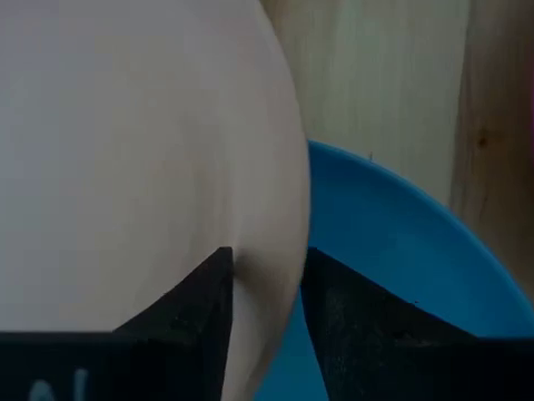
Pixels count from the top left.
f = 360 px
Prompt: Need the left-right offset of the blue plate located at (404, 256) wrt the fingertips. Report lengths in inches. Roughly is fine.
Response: Right by 2 in

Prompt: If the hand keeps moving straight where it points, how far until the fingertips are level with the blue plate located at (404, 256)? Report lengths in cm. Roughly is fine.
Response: ~2 cm

